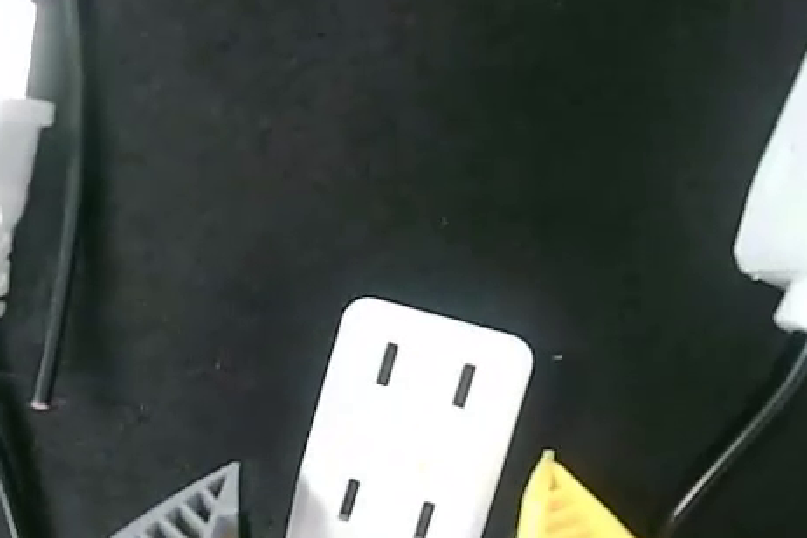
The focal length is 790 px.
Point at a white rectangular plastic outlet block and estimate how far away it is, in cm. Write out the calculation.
Location: (402, 467)
Opposite edges: (303, 459), (488, 510)
Apparent span = sqrt((488 - 303)**2 + (510 - 459)**2) = 192 px
Real span ~ 2.9 cm
Distance from the camera = focal length * real span / apparent span = 790 * 2.9 / 192 = 11.9 cm
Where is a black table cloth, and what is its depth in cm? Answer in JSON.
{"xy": [278, 131], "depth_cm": 14.0}
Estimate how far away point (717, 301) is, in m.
0.139
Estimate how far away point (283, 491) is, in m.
0.142
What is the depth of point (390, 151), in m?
0.139
